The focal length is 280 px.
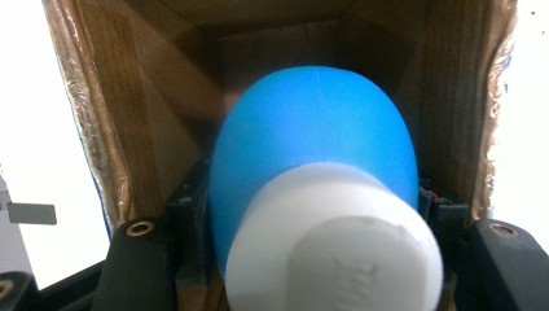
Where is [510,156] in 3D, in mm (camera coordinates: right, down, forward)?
(197, 0, 232)

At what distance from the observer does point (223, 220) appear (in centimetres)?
7.4

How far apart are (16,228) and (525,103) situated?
0.478 metres

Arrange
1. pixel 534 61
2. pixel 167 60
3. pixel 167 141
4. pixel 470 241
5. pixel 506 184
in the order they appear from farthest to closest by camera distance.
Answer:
pixel 506 184
pixel 534 61
pixel 167 60
pixel 167 141
pixel 470 241

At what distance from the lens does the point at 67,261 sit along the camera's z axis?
28.9 centimetres

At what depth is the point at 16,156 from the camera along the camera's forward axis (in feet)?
0.862

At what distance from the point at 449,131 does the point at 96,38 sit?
3.92 inches

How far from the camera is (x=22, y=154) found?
0.860 feet

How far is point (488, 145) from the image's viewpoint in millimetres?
67

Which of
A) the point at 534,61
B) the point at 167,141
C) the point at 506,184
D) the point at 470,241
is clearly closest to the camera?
the point at 470,241

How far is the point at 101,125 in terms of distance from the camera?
68 mm

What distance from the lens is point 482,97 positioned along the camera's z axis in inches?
2.31

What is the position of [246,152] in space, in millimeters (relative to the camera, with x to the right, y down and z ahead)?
(-7, -1, 72)

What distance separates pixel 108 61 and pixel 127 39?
15 mm

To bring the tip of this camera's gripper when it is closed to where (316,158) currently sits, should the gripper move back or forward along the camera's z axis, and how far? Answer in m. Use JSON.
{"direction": "back", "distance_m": 0.047}

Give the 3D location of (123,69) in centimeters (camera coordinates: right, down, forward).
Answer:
(-4.3, -2.5, 8.0)

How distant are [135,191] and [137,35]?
2.08 inches

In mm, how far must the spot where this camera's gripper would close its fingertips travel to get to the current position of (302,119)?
46

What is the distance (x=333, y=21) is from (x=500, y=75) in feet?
0.579

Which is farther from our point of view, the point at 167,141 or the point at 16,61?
the point at 16,61

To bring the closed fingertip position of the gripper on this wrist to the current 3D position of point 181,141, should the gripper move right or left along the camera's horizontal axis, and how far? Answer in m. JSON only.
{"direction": "left", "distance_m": 0.043}

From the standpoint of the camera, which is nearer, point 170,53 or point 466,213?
point 466,213

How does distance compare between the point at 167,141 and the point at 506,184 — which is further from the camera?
the point at 506,184

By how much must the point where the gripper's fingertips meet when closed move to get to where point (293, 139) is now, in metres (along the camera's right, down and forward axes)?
(-0.005, -0.011, -0.045)

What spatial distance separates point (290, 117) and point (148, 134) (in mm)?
49

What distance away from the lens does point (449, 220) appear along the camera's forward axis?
2.74 inches

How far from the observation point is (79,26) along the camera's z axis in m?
0.064
